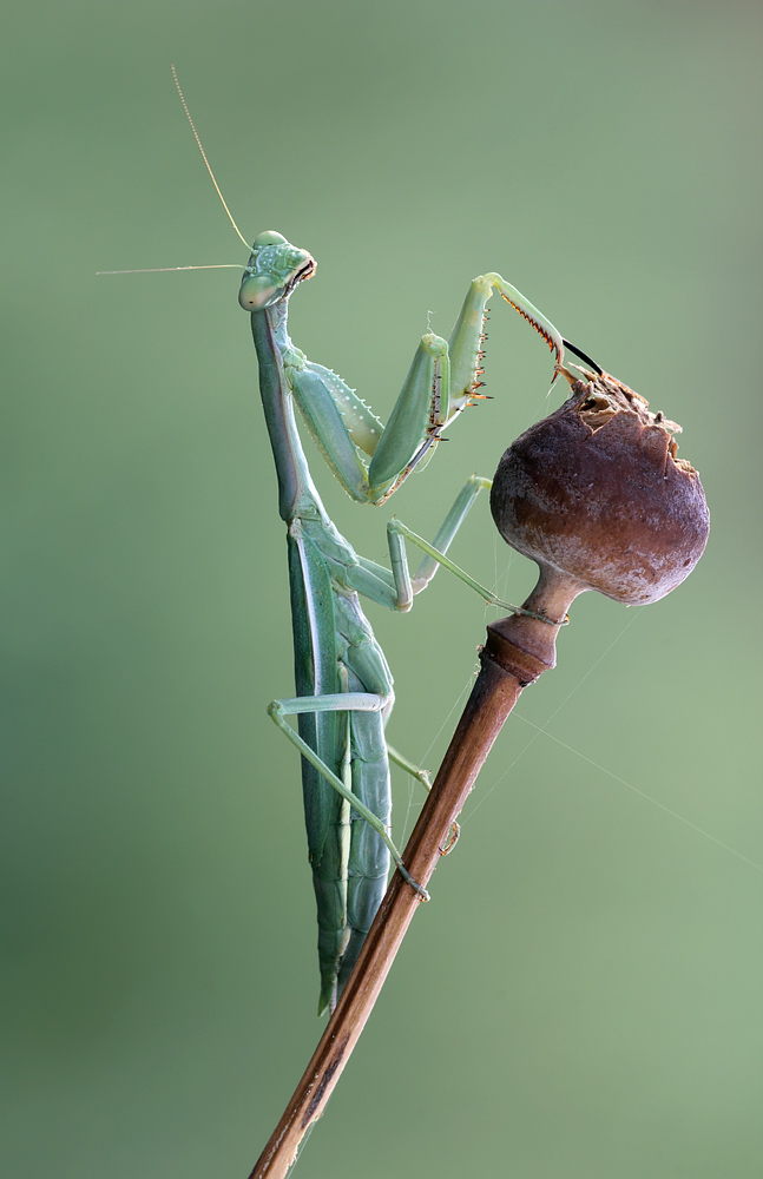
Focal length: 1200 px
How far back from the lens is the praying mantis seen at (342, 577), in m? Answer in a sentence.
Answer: The depth of the praying mantis seen at (342, 577) is 0.095 m.
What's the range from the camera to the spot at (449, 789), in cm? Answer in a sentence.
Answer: Along the camera's viewing axis, the spot at (449, 789) is 6.6 cm out.
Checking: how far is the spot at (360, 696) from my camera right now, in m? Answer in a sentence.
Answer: The estimated depth of the spot at (360, 696) from the camera is 0.093 m.
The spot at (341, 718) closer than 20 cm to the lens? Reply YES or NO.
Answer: YES
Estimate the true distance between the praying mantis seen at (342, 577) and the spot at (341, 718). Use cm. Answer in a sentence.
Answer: As the crow flies, the praying mantis seen at (342, 577) to the spot at (341, 718) is 1.1 cm.
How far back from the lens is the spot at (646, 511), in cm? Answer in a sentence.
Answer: The camera is separated from the spot at (646, 511) by 6.3 cm.
